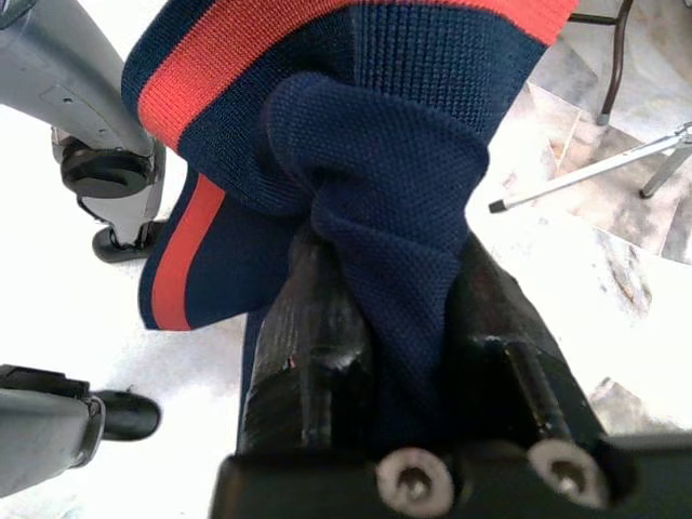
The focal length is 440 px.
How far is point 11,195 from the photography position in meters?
0.689

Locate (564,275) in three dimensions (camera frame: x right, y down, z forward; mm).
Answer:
(469, 46, 929)

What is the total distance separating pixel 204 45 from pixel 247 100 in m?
0.013

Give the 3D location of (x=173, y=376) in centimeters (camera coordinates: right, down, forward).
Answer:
(-26.9, 19.1, 67.3)

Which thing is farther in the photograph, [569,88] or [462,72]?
[569,88]

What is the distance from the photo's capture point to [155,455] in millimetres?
641

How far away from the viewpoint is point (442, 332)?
5.9 cm

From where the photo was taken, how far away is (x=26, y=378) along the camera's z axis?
0.346 meters

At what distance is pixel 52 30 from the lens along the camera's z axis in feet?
0.854

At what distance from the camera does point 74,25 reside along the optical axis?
274mm

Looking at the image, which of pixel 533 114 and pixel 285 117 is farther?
pixel 533 114

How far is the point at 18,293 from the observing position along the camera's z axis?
2.145 feet

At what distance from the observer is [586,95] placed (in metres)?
1.073

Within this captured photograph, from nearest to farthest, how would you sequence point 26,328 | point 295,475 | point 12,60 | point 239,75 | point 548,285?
point 295,475
point 239,75
point 12,60
point 26,328
point 548,285

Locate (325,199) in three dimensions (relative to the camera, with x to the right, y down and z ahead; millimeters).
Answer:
(-3, -8, 65)

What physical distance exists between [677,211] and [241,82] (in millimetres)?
1285

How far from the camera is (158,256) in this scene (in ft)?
0.429

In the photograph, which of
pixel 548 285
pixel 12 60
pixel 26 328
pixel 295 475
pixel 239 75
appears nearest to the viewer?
pixel 295 475

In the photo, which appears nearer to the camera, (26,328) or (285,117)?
(285,117)

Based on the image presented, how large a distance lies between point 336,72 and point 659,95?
1.413m

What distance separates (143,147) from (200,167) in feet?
1.177

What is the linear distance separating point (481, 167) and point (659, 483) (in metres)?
0.047

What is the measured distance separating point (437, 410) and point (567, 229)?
1.020 m
